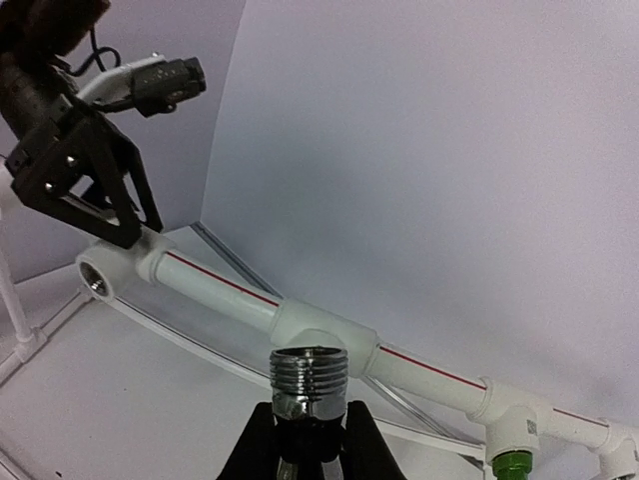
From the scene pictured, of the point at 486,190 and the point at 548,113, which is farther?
the point at 486,190

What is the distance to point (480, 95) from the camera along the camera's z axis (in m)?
0.422

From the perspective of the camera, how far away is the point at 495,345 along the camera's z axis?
0.505 metres

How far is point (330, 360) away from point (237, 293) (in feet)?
0.454

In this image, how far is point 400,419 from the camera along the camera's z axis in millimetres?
593

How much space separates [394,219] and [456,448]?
1.484ft

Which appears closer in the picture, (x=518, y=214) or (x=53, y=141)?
(x=53, y=141)

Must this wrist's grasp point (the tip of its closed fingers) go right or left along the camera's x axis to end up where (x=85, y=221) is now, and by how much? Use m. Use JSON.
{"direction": "left", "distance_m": 0.138}

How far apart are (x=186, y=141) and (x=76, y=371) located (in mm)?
552

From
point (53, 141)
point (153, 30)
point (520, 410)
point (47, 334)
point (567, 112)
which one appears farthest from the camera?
point (153, 30)

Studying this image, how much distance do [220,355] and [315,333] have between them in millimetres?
459

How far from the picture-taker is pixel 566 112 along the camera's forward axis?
1.154 feet

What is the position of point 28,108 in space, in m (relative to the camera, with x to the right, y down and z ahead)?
(-0.196, -0.091, 0.169)

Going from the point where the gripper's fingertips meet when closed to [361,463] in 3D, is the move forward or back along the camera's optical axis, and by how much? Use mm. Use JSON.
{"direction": "back", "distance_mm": 33}

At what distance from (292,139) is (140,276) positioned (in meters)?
0.505

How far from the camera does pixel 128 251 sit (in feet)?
0.678

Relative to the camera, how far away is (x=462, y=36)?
40.8 centimetres

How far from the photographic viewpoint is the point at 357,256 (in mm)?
637

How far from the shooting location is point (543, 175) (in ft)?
1.303

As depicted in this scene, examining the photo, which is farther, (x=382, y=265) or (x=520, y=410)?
(x=382, y=265)

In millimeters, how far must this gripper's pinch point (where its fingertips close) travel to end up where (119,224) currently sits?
161

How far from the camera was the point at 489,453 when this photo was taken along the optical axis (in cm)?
17.5

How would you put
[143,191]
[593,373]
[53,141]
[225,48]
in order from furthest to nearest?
[225,48] → [593,373] → [143,191] → [53,141]

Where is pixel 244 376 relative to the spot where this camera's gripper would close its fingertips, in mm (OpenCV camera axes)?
(-125, 192, 483)

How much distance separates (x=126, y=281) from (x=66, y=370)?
0.435 metres

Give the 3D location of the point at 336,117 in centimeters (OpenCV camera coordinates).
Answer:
(4.3, -21.8, 58.3)

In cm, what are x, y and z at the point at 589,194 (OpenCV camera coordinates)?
(37.6, -6.3, 36.0)
